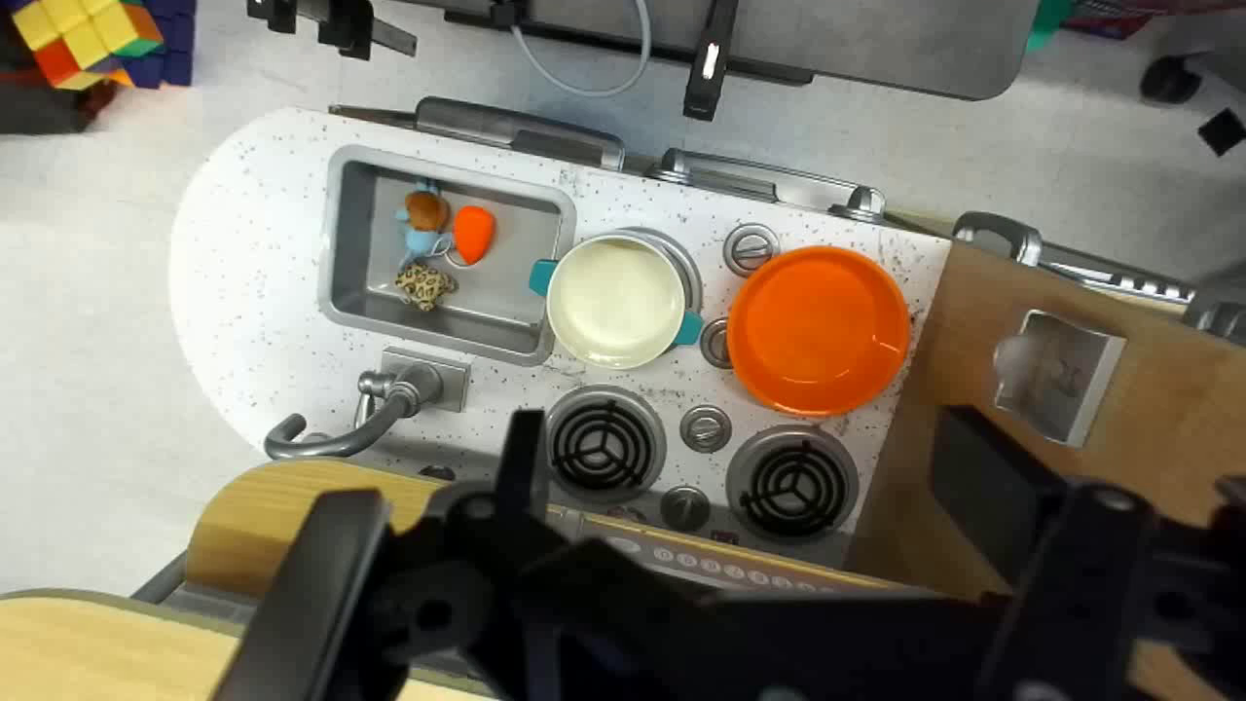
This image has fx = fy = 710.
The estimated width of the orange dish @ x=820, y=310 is 0.16 meters.
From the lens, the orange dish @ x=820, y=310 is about 0.66 meters away.
